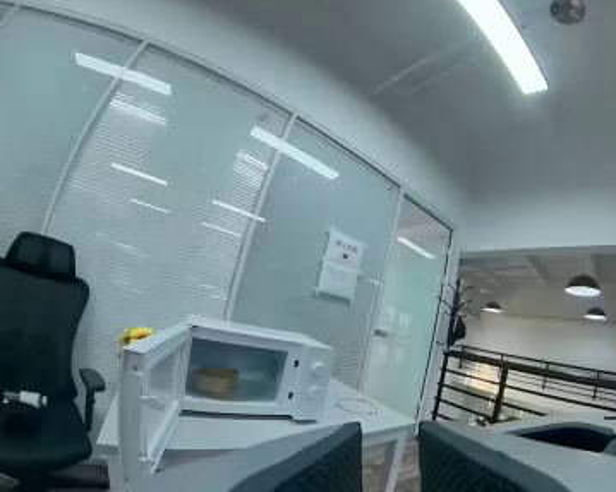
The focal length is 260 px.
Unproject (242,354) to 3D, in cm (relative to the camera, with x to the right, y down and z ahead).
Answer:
(-25.5, 38.6, 92.6)

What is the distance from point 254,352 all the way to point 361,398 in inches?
20.26

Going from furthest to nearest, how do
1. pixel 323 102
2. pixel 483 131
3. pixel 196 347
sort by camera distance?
pixel 483 131 → pixel 323 102 → pixel 196 347

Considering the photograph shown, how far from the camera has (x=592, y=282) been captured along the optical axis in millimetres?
2091

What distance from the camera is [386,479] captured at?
70.5 centimetres

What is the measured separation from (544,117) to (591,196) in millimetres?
1023

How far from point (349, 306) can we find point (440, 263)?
1.283 m

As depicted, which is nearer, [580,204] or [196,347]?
[196,347]

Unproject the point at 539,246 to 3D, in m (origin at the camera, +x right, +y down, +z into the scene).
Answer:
(2.097, -0.096, 1.793)

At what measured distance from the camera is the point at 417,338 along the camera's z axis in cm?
222.0

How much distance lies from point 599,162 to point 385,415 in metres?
2.962

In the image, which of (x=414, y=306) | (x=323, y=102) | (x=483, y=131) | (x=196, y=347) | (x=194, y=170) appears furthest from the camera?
(x=483, y=131)

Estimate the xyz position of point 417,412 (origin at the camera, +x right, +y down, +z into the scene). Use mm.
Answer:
(1043, 1687, 2101)

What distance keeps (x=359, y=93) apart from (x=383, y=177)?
2.497 ft

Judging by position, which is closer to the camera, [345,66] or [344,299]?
[344,299]

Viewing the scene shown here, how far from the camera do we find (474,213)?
2625mm

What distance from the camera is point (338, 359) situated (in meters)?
1.776

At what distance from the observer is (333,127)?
6.444 feet

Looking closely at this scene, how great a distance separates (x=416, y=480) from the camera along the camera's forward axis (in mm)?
1243

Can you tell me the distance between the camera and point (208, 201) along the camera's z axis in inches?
59.88

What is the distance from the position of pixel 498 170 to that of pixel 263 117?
2.604m

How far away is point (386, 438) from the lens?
27.66 inches

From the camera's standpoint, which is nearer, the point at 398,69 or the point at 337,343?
the point at 337,343
